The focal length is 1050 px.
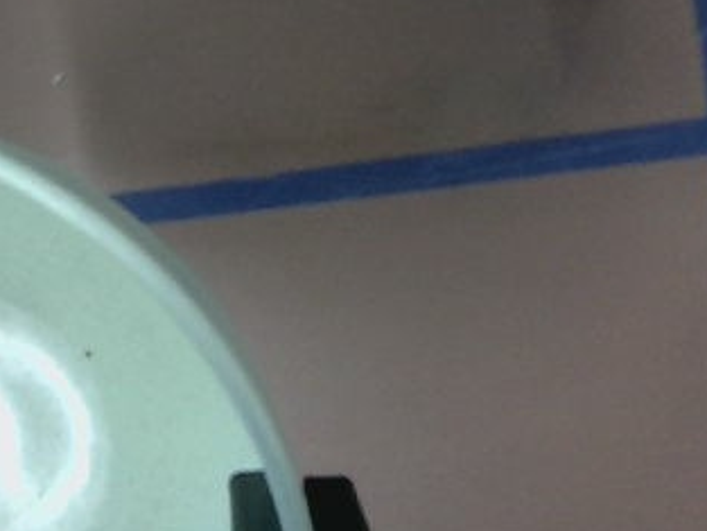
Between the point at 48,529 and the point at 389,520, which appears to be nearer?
the point at 48,529

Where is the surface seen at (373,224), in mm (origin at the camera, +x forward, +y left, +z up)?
(286, -5, 11)

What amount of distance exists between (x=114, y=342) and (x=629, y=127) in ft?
0.50

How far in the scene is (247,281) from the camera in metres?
0.29

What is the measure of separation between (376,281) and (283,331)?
0.03m

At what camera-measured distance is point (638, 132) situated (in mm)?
278

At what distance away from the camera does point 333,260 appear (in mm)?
289

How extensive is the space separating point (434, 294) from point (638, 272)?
5.3 centimetres

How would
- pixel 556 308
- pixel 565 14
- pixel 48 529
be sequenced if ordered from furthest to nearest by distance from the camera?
pixel 556 308 → pixel 565 14 → pixel 48 529

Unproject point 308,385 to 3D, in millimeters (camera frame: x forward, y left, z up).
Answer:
(299, 13, -33)

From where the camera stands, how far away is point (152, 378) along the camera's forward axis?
0.19 meters

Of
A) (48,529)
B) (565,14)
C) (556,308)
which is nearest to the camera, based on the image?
(48,529)

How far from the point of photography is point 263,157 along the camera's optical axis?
0.28 metres

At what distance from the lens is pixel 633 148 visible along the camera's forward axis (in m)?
0.28

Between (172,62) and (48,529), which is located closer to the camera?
(48,529)

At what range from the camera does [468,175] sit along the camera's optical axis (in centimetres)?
28.2

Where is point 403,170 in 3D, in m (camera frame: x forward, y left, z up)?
(0.282, -0.013, 0.025)

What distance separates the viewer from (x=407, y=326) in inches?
11.56

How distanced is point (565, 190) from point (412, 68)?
51 millimetres

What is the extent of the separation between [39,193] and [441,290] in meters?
0.15

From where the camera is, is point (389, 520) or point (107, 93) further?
point (389, 520)

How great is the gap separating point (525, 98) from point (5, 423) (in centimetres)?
15.3

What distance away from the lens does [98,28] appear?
27.3cm
